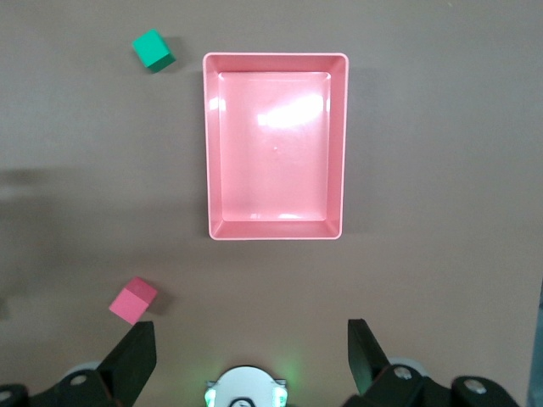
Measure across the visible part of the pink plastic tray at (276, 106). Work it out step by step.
True size ≈ 32.7 cm
Opposite edges: (275, 53), (275, 238)
Size in the image = 238 - 53 = 185 px
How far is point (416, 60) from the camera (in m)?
0.634
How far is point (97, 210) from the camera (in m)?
0.685
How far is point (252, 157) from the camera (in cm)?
66.9
